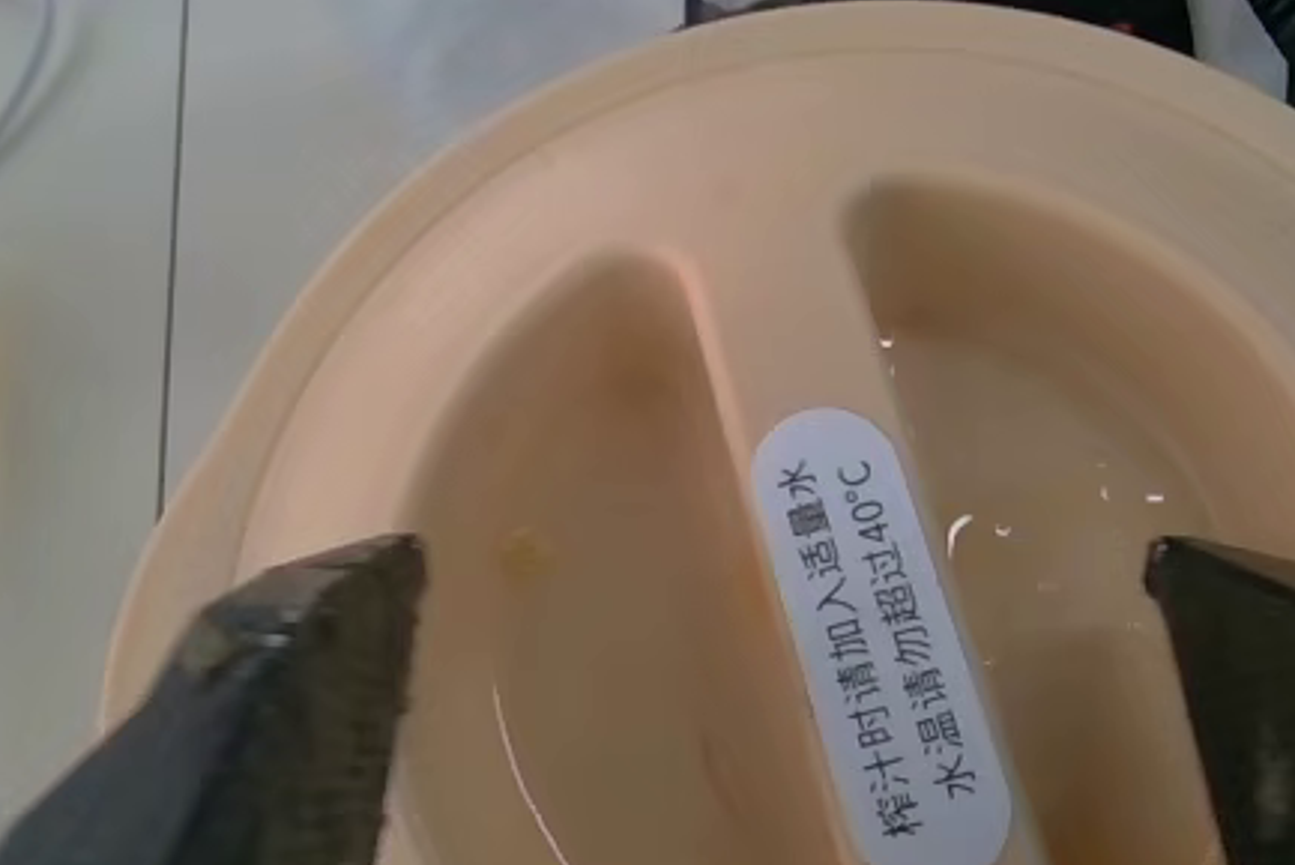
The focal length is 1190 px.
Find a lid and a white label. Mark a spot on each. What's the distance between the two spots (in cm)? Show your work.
Lid: pixel (814, 321), depth: about 11.0 cm
White label: pixel (889, 674), depth: about 9.5 cm
Offset in the image plane: about 3.1 cm
Depth offset = 11.0 - 9.5 = 1.5 cm
Straight-line distance = sqrt(offset in the image plane^2 + depth offset^2) = sqrt(3.1^2 + 1.5^2) = 3.4 cm
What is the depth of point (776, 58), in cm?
12.4
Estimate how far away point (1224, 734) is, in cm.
9.5
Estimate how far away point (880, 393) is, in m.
0.105
